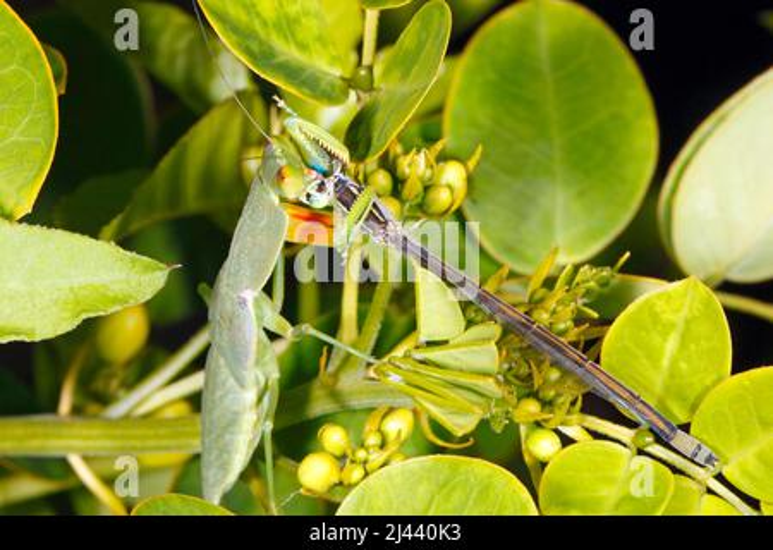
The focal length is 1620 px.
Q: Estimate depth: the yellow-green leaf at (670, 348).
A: 17.8 centimetres
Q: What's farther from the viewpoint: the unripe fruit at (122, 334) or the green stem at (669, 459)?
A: The unripe fruit
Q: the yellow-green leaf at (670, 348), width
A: 1.4 centimetres
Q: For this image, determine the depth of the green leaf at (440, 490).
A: 17.6 centimetres
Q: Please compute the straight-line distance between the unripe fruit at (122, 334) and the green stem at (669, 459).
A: 7.9 centimetres
